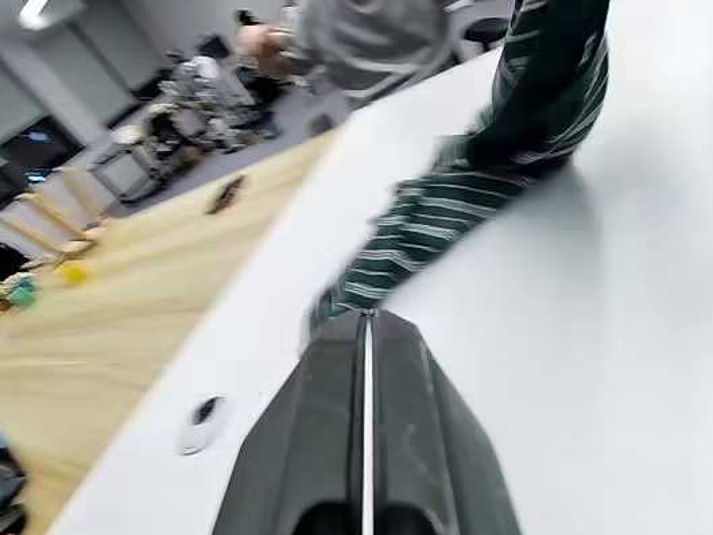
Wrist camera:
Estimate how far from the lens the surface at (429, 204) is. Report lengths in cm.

37.1

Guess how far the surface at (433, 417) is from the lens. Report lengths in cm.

6.2

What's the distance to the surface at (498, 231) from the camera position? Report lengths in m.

0.349

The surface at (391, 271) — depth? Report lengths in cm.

35.4

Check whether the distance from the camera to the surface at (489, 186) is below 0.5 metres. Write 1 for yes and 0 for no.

1

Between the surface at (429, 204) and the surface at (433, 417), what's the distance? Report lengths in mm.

324

